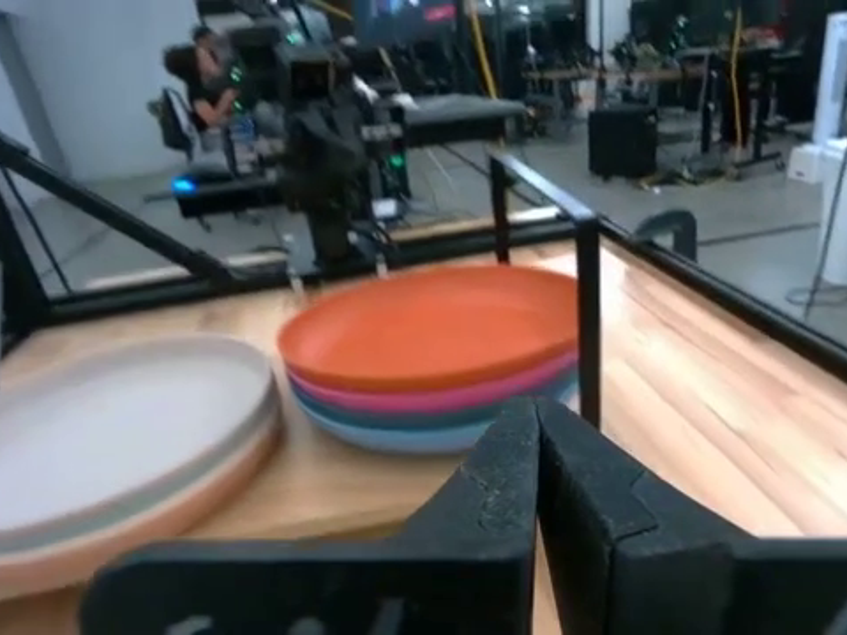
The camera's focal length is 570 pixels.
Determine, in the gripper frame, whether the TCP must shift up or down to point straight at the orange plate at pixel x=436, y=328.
Down.
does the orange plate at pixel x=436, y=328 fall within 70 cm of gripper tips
Yep.
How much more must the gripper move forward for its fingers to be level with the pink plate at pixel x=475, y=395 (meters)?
About 0.151 m.
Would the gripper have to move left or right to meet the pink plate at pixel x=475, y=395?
Left.
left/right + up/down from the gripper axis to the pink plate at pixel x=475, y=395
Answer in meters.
0.016 m to the left / 0.077 m down.
